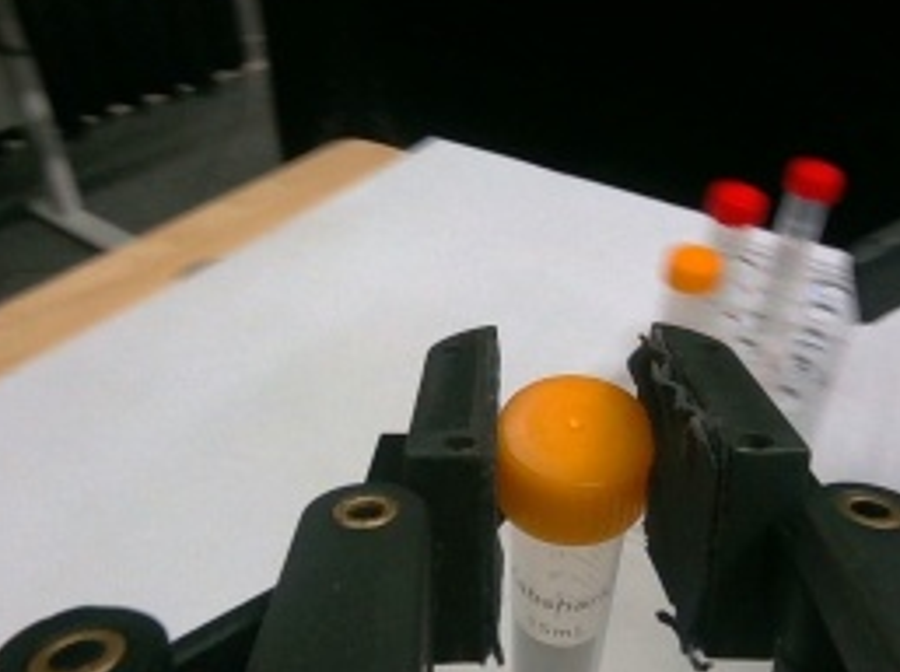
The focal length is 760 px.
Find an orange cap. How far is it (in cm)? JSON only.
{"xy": [576, 446], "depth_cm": 9.2}
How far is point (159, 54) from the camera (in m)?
2.26
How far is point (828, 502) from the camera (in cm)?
7.2
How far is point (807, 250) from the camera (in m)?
0.36
